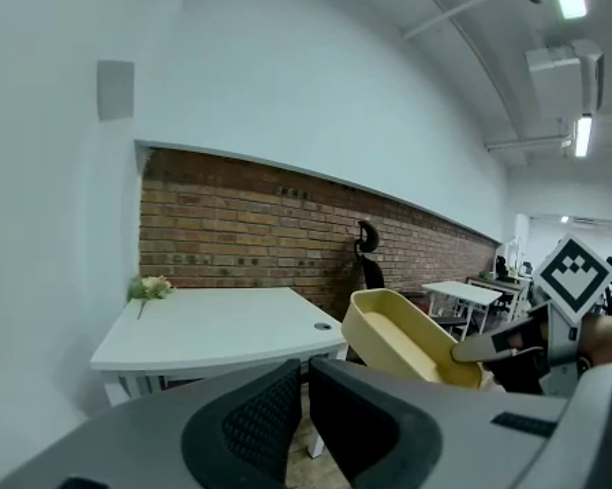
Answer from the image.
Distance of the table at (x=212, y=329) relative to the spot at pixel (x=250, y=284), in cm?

50.9

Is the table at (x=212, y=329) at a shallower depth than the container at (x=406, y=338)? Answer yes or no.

No

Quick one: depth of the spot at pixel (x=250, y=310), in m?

0.797

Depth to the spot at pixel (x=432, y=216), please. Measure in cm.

193.7

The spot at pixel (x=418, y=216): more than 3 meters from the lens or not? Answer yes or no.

No

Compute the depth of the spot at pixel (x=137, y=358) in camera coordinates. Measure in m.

0.375

